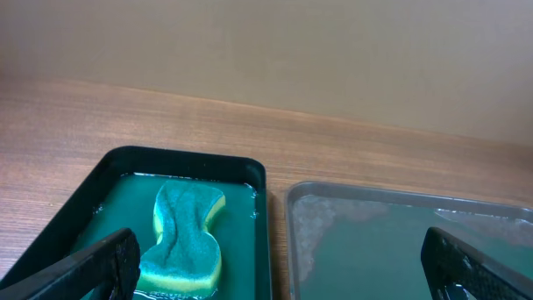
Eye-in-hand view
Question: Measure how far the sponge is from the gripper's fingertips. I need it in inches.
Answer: 7 in.

